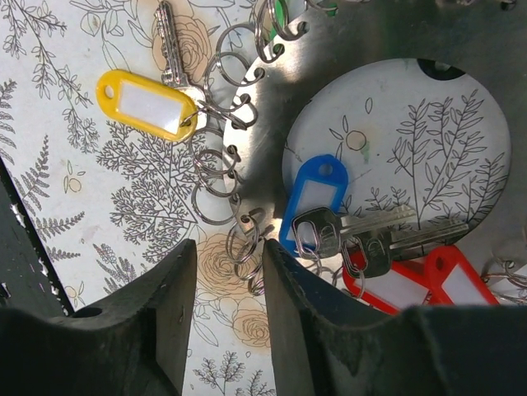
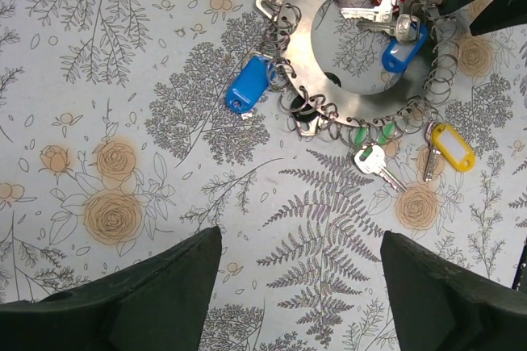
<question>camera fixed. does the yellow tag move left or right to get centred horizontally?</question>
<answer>left</answer>
